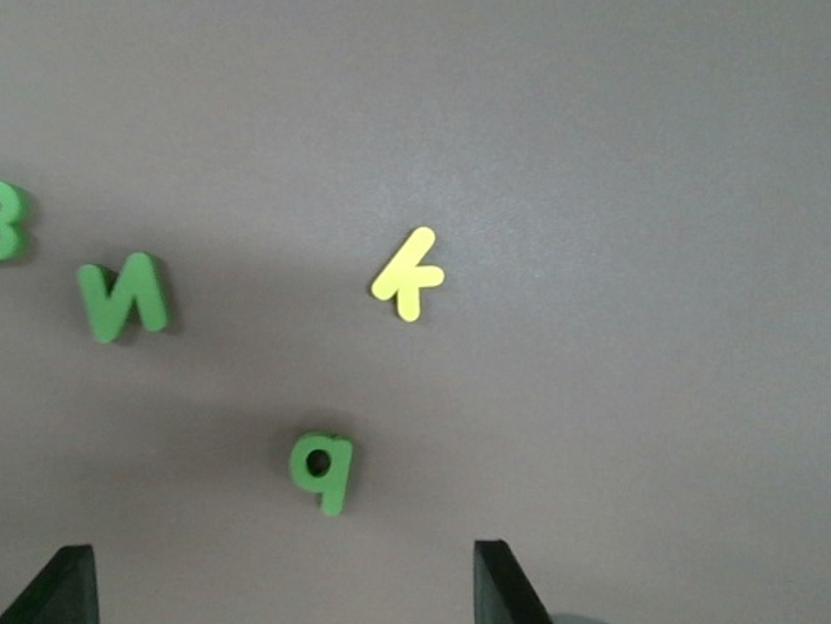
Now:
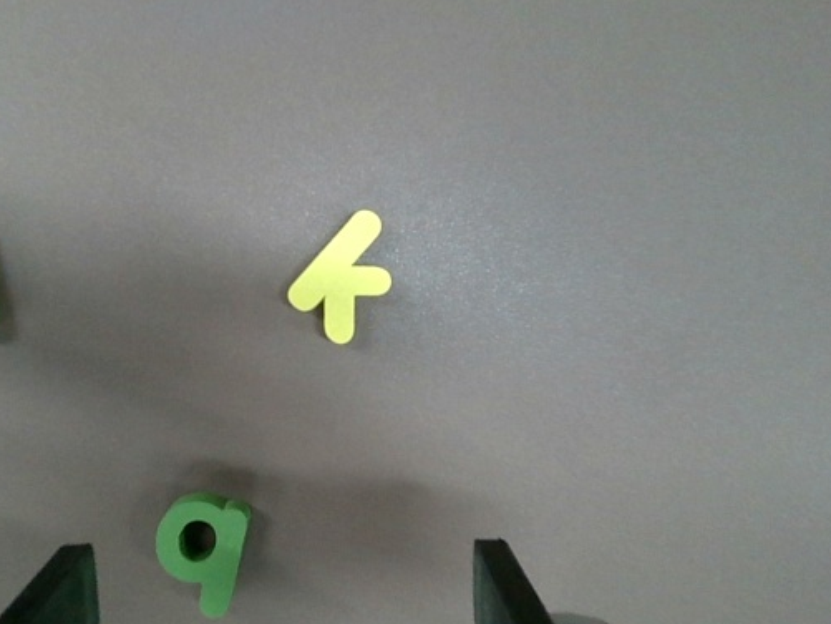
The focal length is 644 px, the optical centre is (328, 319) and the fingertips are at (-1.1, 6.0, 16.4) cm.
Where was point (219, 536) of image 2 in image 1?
[333, 459]
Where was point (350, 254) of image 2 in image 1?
[414, 258]
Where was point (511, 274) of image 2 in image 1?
[529, 264]
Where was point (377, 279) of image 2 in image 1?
[433, 275]
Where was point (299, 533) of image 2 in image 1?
[389, 460]
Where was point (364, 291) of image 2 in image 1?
[424, 283]
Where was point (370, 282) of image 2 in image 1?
[429, 277]
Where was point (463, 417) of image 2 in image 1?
[500, 368]
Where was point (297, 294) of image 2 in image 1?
[378, 288]
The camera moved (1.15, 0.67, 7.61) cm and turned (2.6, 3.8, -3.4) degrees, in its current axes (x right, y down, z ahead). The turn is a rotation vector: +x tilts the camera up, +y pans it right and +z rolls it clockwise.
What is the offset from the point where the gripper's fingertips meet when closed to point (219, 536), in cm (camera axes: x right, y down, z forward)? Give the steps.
Same point in image 1: (333, 459)
Lens distortion: small
Without the rotation = (333, 459) rotated by (-2.6, -3.8, 3.4) degrees = (281, 489)
Parallax in x = 281 - 219 = 62 px
Pixels from centre = 281 - 328 = -47 px
Depth = (focal length · move right - pixels from centre · move ahead) / parallax = (644 · 1.15 - (-47) · 7.61) / 62 = (740.6 - (-357.67)) / 62 = 1098.27 / 62 = 17.7 cm
Right of the camera = (x - centre x) · depth / focal length = (219 - 328) · 17.7 / 644 = -3.0 cm
Down from the camera = (y - centre y) · depth / focal length = (536 - 319) · 17.7 / 644 = 6.0 cm
From the fingertips = (right, down, depth) - fingertips = (-3.0, 6.0, 17.7) - (-1.1, 6.0, 16.4) = (-1.9, 0.0, 1.3) cm
Between the fingers? maybe
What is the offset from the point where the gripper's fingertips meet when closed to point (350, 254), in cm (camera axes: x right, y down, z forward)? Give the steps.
Same point in image 1: (414, 258)
Lens distortion: small
Without the rotation = (414, 258) rotated by (-2.6, -3.8, 3.4) degrees = (373, 292)
Parallax in y = 292 - 254 = 38 px
Pixels from centre = 292 - 319 = -27 px
Depth = (focal length · move down - pixels from centre · move ahead) / parallax = (644 · 0.67 - (-27) · 7.61) / 38 = (431.48 - (-205.47)) / 38 = 636.95 / 38 = 16.8 cm
Right of the camera = (x - centre x) · depth / focal length = (350 - 328) · 16.8 / 644 = 0.6 cm
Down from the camera = (y - centre y) · depth / focal length = (254 - 319) · 16.8 / 644 = -1.7 cm
From the fingertips = (right, down, depth) - fingertips = (0.6, -1.7, 16.8) - (-1.1, 6.0, 16.4) = (1.7, -7.7, 0.4) cm
Between the fingers? no
